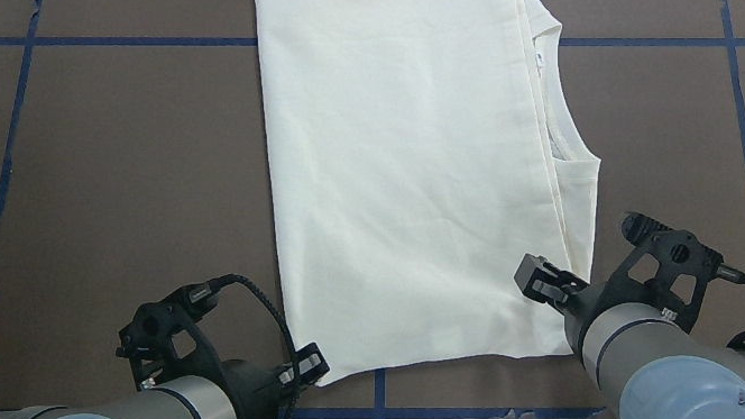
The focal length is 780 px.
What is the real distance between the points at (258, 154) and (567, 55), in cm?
36.4
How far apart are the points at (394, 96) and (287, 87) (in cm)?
11.7
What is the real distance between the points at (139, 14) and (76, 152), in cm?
17.6
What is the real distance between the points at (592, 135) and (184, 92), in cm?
45.4
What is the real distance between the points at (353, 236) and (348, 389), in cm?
14.9
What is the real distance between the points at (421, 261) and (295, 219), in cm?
13.6
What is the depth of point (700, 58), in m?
0.895
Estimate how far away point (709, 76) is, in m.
0.888
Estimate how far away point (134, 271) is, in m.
0.800
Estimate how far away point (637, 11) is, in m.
0.916
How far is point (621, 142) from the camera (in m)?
0.858
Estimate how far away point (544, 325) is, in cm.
77.3
